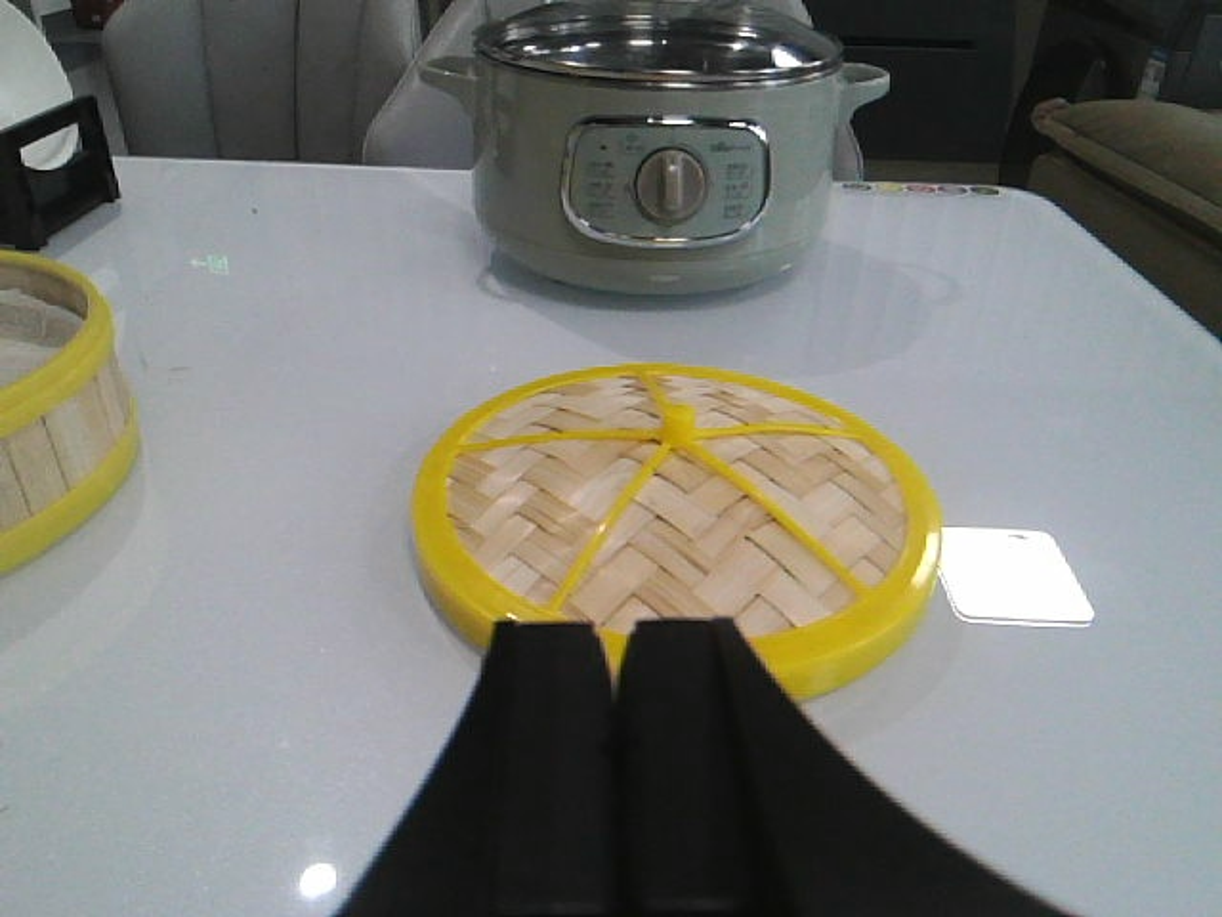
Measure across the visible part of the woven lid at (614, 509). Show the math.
Actual size ≈ 20.9 cm
Edge pixels: (419, 478), (934, 561)
Size in the image = sqrt((934 - 419)^2 + (561 - 478)^2) = 522 px
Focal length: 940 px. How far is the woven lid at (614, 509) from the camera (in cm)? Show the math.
Depth = focal length * actual size / size in the image = 940 * 20.9 / 522 = 37.6 cm
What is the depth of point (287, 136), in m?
1.45
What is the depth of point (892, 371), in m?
0.54
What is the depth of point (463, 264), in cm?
66.1
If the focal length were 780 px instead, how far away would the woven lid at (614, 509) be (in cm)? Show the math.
Depth = focal length * actual size / size in the image = 780 * 20.9 / 522 = 31.2 cm
